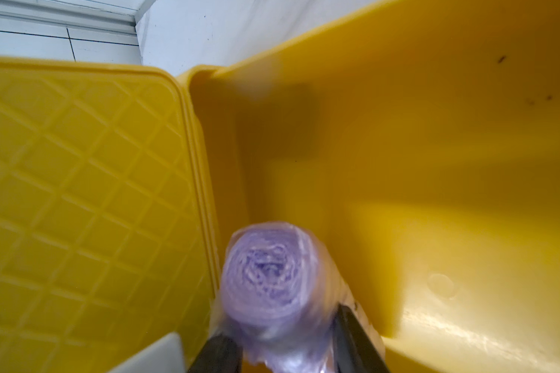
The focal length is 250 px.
Measured at the fingertips, my distance to the lavender roll @ 267,276 is two centimetres.
